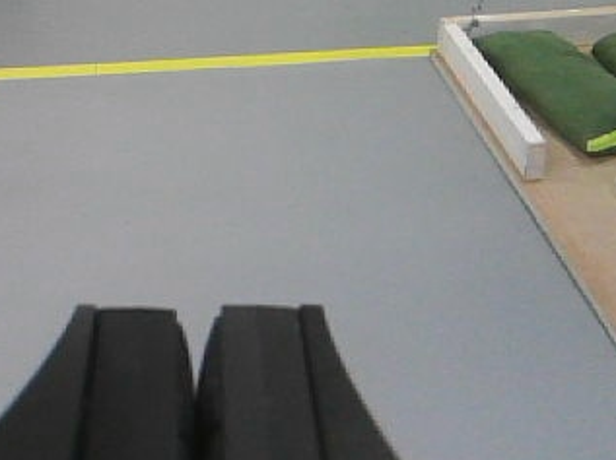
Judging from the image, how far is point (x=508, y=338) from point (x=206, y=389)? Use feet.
4.5 ft

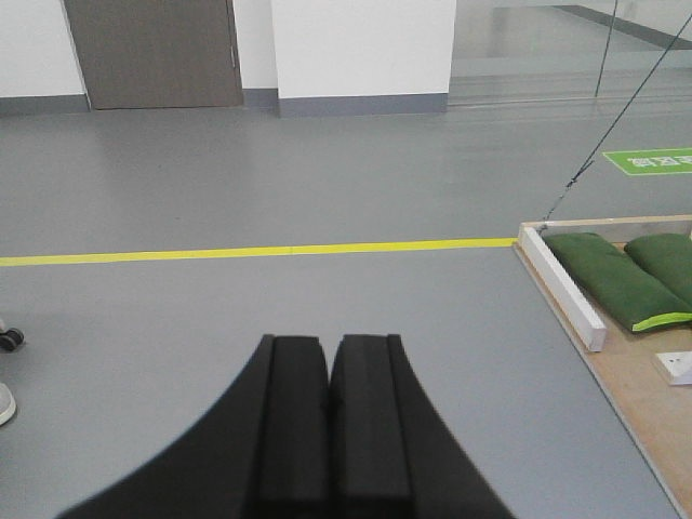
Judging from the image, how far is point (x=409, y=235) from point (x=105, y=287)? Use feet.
3.4 ft

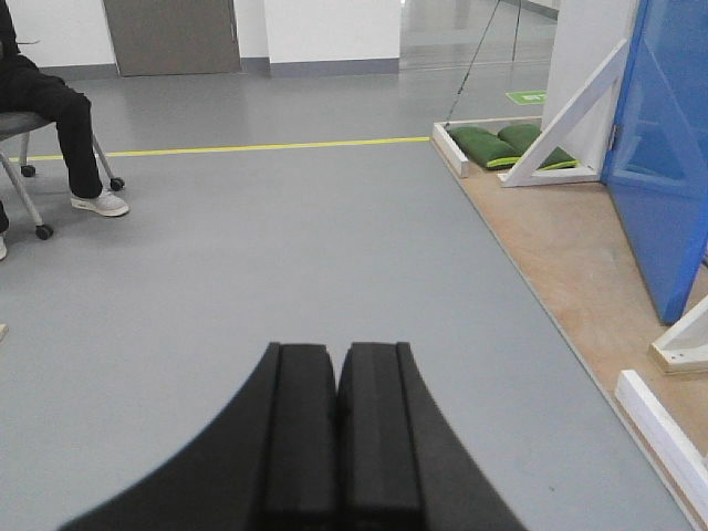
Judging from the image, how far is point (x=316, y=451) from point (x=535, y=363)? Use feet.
4.7 ft

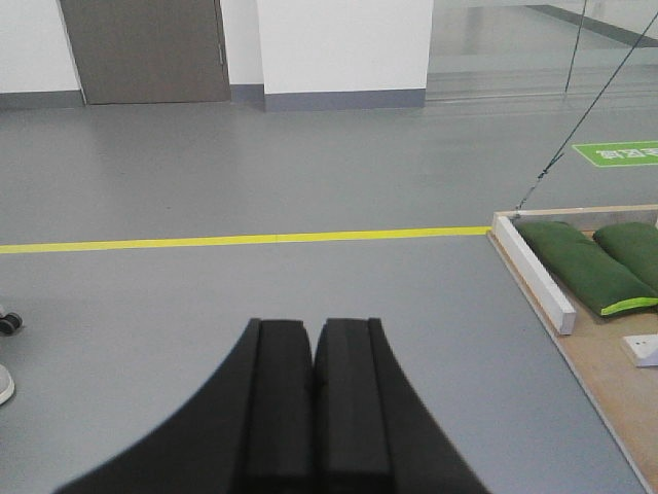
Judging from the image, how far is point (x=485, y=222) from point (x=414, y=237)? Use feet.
1.0 ft

